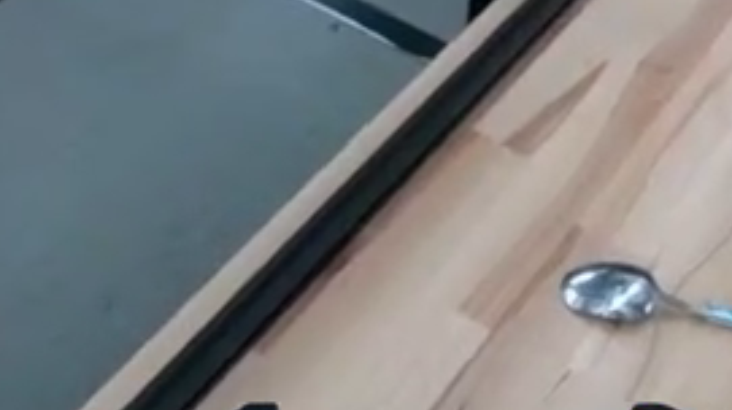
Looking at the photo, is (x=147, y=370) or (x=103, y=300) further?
(x=103, y=300)

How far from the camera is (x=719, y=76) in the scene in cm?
58.1

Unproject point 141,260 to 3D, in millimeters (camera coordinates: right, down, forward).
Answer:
(-374, 95, 1468)

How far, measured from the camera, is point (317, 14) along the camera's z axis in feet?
6.051

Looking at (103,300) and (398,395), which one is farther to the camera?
(103,300)

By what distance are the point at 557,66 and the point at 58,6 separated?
4.938 feet

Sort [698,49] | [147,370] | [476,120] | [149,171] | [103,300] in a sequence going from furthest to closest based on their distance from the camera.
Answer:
[149,171] > [103,300] > [698,49] > [476,120] > [147,370]

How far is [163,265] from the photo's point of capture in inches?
57.49

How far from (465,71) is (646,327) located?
0.200 m

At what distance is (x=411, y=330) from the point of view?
0.462 meters

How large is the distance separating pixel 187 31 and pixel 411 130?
136.7cm

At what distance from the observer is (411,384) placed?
44.3cm

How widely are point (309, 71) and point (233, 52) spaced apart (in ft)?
0.522

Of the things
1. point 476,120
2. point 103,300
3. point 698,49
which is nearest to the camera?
point 476,120

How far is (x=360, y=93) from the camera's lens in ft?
5.609

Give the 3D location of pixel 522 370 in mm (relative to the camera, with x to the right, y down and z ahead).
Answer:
(82, 87, 448)

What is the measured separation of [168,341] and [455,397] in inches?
5.87

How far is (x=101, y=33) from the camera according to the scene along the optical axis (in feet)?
5.902

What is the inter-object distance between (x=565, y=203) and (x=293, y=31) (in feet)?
4.492

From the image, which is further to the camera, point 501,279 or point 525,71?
point 525,71

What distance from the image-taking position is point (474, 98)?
21.98 inches

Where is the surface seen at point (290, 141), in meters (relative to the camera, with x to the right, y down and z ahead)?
(-0.137, -0.113, 1.629)

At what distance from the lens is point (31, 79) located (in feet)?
5.635
